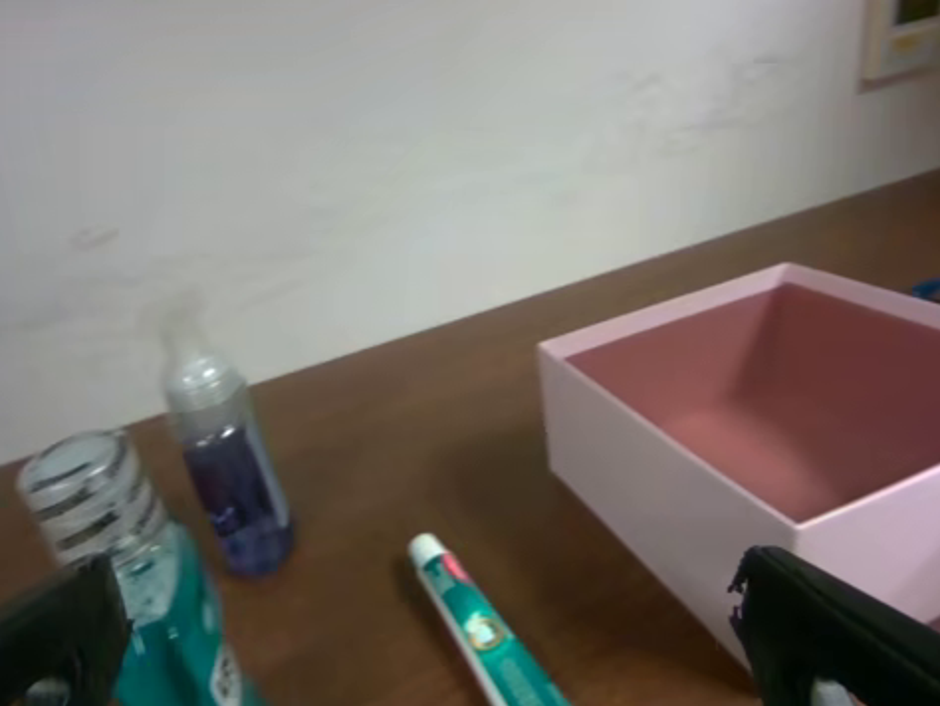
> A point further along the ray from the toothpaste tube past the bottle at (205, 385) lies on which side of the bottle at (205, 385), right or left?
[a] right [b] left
b
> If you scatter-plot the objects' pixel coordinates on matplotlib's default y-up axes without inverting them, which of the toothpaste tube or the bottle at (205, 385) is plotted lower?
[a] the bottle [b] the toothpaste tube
a
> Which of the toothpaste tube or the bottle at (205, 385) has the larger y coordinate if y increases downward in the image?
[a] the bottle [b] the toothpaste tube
b
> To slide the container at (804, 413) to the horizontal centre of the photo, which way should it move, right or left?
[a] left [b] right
a
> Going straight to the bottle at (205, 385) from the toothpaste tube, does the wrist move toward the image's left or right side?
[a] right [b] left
b
